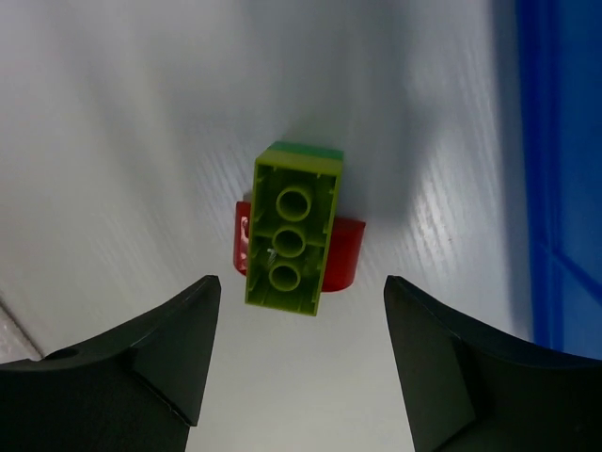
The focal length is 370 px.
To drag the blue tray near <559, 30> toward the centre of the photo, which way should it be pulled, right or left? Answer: left
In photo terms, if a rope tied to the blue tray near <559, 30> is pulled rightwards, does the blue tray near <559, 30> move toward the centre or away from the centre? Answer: away from the centre
